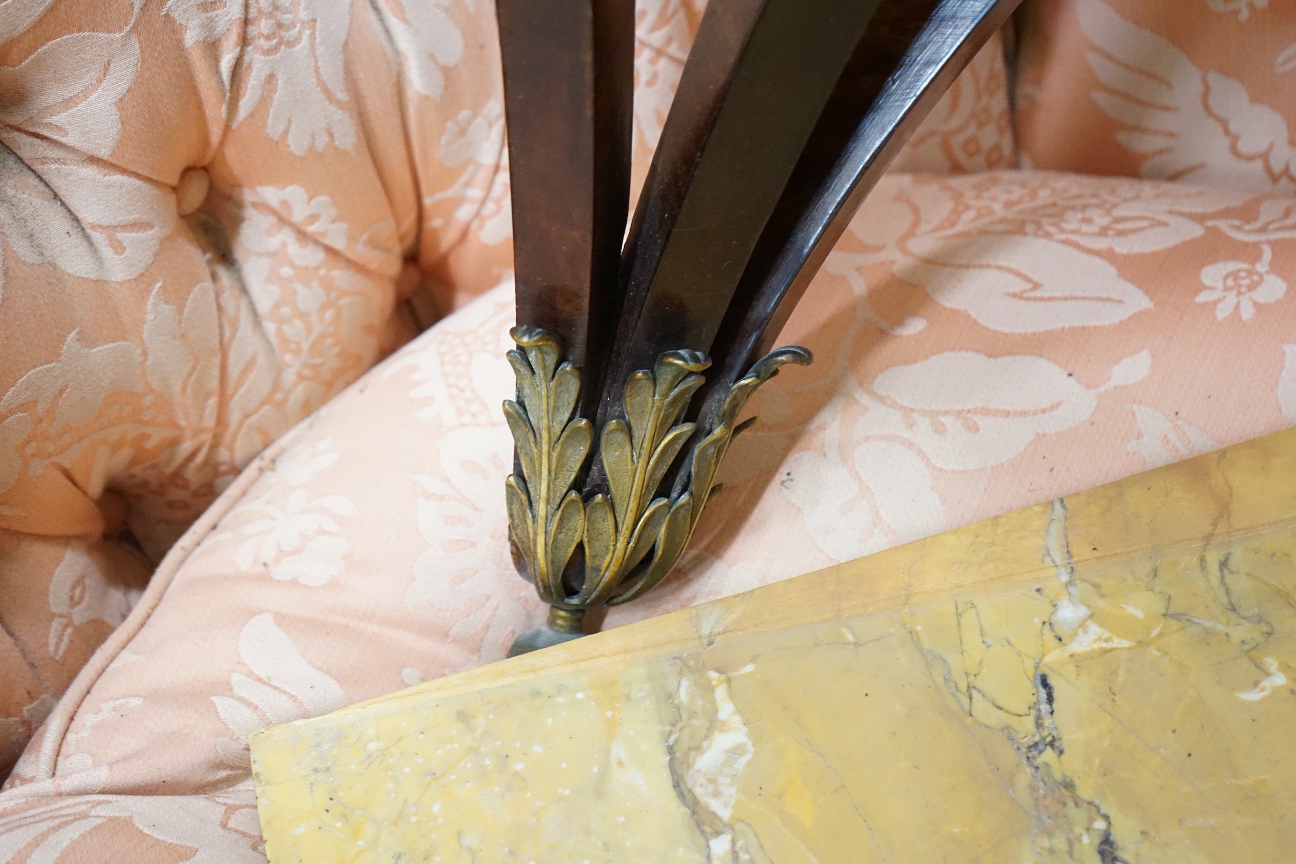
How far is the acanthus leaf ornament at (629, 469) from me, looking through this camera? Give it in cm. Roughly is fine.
33 centimetres.
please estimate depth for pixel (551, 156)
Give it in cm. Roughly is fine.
29 centimetres.
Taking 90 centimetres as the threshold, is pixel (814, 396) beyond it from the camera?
No.
